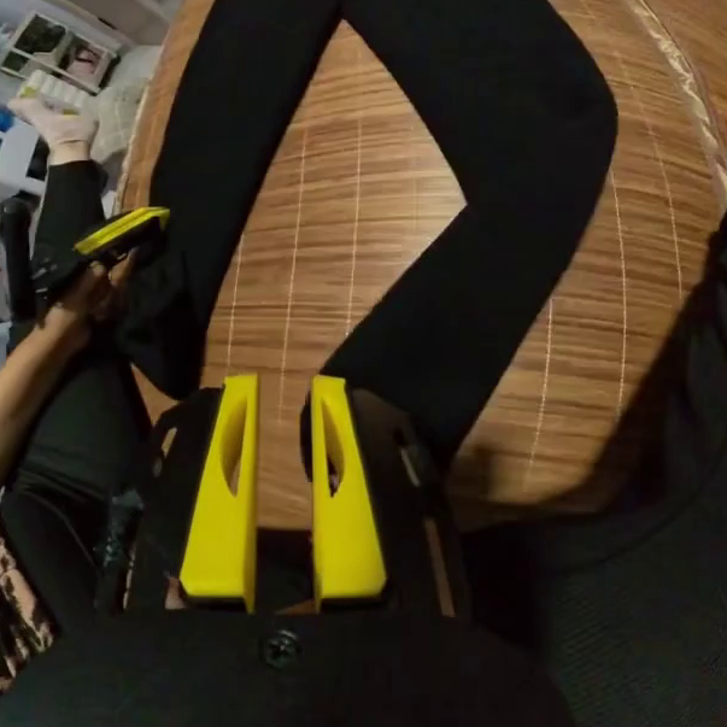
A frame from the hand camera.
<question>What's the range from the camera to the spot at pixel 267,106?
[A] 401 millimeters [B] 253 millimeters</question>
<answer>[A]</answer>
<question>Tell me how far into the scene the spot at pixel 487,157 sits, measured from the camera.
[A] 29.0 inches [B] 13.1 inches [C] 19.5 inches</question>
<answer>[B]</answer>
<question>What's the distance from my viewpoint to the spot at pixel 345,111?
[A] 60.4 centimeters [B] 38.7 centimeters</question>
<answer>[B]</answer>
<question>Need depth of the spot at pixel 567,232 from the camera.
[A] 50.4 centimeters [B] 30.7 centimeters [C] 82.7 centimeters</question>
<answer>[B]</answer>
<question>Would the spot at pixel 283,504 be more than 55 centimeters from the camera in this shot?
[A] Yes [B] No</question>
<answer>[B]</answer>
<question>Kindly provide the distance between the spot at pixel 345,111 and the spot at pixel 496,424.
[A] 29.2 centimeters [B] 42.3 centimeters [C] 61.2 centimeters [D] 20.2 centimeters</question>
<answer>[B]</answer>
